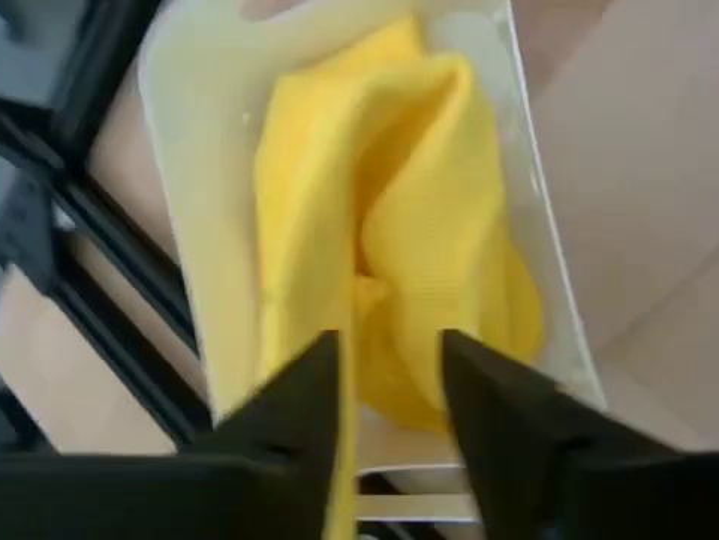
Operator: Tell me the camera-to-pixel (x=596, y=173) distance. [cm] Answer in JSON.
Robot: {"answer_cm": 21.5}
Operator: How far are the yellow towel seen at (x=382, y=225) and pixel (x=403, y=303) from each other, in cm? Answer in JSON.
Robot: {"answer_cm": 2.9}
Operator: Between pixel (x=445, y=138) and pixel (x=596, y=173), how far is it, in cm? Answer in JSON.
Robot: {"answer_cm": 9.1}
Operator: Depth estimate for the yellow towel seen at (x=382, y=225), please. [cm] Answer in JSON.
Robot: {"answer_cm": 17.2}
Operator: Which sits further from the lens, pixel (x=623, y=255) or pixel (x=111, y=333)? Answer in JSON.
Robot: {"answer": "pixel (x=111, y=333)"}
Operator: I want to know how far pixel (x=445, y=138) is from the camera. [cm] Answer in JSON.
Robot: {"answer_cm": 16.4}
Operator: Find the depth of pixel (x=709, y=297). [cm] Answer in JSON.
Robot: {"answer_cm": 20.3}
